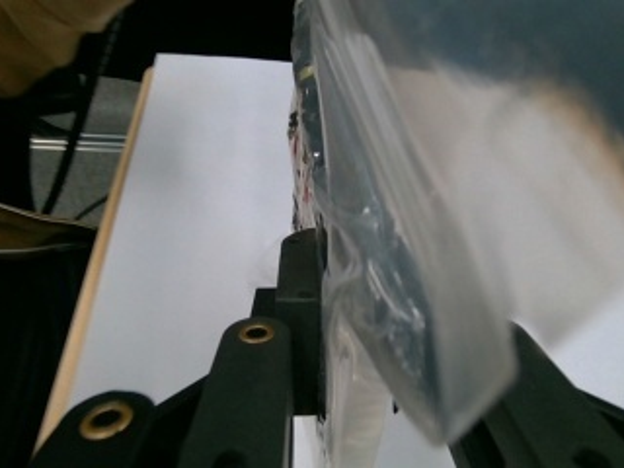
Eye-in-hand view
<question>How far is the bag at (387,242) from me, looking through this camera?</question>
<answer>around 0.079 metres</answer>
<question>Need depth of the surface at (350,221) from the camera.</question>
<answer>around 0.082 metres</answer>
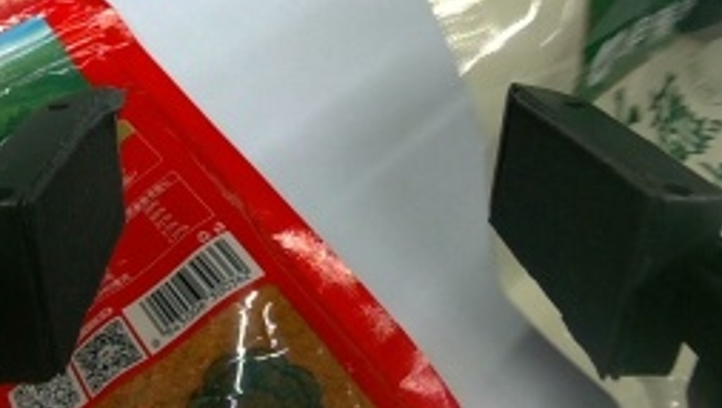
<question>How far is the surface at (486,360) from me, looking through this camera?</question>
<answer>around 0.168 metres</answer>
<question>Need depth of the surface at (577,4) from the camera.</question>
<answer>around 0.133 metres</answer>
